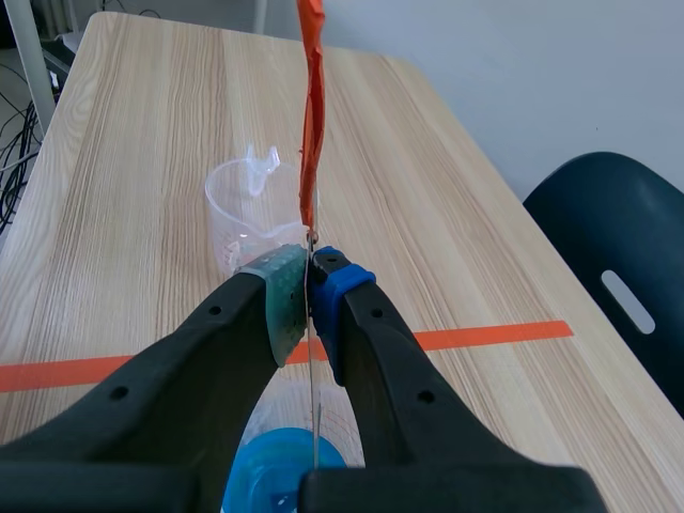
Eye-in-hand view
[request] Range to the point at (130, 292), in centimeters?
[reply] About 35 centimeters
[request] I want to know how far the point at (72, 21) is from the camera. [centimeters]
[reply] About 147 centimeters
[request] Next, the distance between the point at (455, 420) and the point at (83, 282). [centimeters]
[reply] About 37 centimeters
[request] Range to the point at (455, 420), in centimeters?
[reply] About 6 centimeters
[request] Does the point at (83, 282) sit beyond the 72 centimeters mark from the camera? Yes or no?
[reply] No
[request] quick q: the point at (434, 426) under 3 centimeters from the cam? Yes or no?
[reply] No
